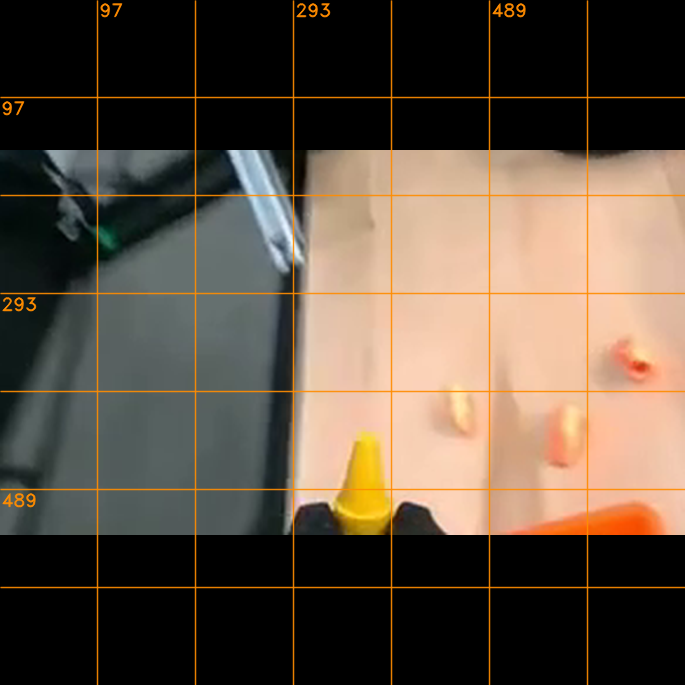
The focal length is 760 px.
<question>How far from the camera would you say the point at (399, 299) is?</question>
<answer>Close to 43.5 centimeters.</answer>
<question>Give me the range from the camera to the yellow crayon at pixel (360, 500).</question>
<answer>Depth: 9.8 centimeters.</answer>
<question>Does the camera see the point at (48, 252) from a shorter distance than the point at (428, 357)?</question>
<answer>no</answer>
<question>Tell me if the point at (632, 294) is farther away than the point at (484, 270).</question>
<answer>no</answer>
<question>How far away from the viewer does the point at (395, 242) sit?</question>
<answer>I'd say 46.3 centimeters.</answer>
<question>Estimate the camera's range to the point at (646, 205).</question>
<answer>Roughly 37.6 centimeters.</answer>
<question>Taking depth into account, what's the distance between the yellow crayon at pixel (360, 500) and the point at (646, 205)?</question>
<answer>Close to 32.4 centimeters.</answer>
